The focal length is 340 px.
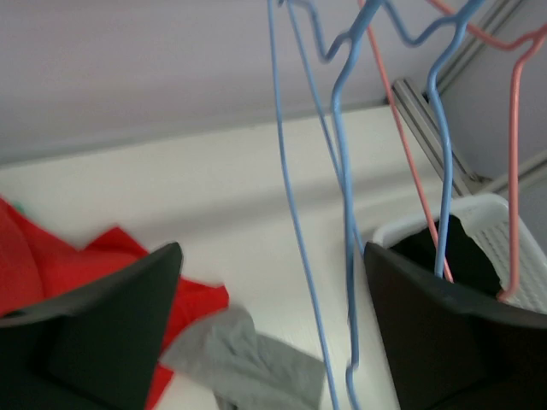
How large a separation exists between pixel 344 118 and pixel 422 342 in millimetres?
649

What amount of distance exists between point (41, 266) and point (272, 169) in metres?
0.373

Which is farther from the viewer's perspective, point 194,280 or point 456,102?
point 456,102

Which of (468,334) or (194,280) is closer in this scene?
(468,334)

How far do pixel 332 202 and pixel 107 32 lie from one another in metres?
0.420

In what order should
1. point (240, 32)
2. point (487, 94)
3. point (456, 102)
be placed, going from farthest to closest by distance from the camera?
point (456, 102) → point (487, 94) → point (240, 32)

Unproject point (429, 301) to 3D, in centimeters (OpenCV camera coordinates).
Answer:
(4.0, 2.3, 8.6)

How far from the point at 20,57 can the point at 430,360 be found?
53.7cm

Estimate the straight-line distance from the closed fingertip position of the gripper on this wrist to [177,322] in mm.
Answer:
344

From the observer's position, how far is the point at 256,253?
1.761 feet

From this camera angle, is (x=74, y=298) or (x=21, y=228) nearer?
(x=74, y=298)

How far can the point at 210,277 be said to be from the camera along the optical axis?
0.508 meters

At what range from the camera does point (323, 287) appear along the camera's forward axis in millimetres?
532

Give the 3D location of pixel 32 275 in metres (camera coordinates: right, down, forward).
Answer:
(-0.261, 0.070, 0.356)

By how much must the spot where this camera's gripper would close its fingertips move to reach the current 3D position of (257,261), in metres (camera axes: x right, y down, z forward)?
(-0.027, 0.064, 0.381)

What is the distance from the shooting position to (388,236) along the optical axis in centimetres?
47.8

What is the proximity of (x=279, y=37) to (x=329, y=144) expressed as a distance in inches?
8.48

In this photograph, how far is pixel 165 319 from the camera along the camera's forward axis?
5.00 inches

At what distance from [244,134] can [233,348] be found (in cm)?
37.7

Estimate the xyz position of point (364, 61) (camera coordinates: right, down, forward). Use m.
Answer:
(0.167, -0.281, 0.627)

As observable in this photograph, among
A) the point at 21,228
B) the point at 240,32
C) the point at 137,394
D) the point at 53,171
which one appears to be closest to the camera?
the point at 137,394

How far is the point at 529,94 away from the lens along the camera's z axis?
1.948 ft

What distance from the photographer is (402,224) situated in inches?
19.03

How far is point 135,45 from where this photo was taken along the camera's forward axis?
0.450 meters

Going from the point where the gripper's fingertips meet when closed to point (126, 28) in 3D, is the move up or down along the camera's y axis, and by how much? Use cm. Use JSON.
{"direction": "up", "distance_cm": 25.0}

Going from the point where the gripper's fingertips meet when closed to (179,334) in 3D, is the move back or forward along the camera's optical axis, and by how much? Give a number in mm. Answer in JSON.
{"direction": "forward", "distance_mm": 281}

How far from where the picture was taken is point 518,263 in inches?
20.20
